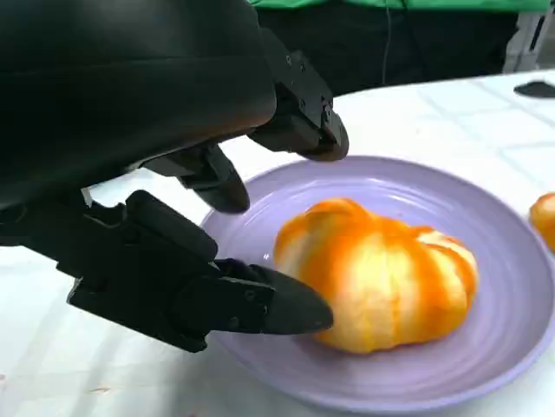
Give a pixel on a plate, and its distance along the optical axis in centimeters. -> x=495, y=261, 20.0 cm
